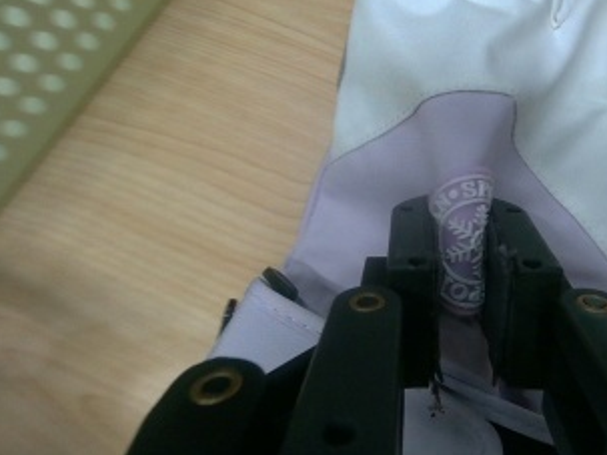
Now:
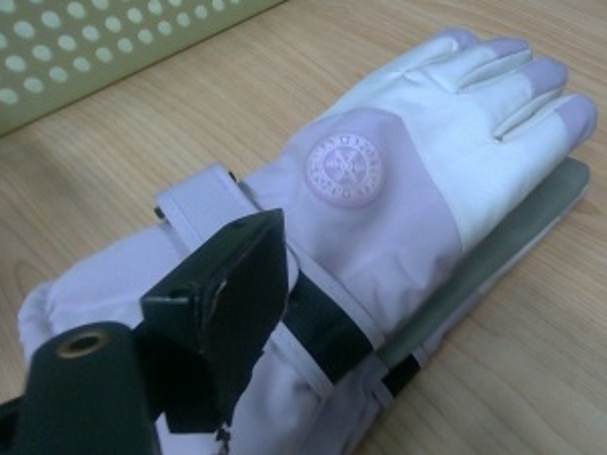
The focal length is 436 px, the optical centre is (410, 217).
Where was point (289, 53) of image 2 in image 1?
[252, 22]
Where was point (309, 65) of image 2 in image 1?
[284, 31]
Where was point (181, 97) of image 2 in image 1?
[152, 126]
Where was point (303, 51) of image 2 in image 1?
[267, 13]
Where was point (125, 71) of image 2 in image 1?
[63, 115]
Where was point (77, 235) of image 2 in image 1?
[130, 344]
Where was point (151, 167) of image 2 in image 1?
[167, 232]
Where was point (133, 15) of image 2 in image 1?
[42, 41]
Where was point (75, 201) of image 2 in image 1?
[103, 304]
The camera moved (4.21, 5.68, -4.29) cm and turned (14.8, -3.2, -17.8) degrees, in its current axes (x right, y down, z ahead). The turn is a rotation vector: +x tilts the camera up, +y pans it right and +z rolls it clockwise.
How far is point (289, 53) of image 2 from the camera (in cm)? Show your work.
Match in image 1: (252, 22)
Lens distortion: small
Corrected for the turn = (252, 22) rotated by (-14.8, 3.2, 17.8) degrees = (335, 115)
Parallax in y = 115 − 53 = 62 px
Pixels from centre = 115 − 217 = -102 px
Depth = (focal length × move down − pixels from centre × move ahead) ÷ parallax = (436 × 5.68 − (-102) × (-4.29)) ÷ 62 = (2476.48 − 437.58) ÷ 62 = 2038.9 ÷ 62 = 32.9 cm
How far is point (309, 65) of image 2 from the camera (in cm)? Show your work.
Match in image 1: (284, 31)
Lens distortion: small
Corrected for the turn = (284, 31) rotated by (-14.8, 3.2, 17.8) degrees = (359, 130)
Parallax in y = 130 − 65 = 65 px
Pixels from centre = 130 − 217 = -87 px
Depth = (focal length × move down − pixels from centre × move ahead) ÷ parallax = (436 × 5.68 − (-87) × (-4.29)) ÷ 65 = (2476.48 − 373.23) ÷ 65 = 2103.25 ÷ 65 = 32.4 cm
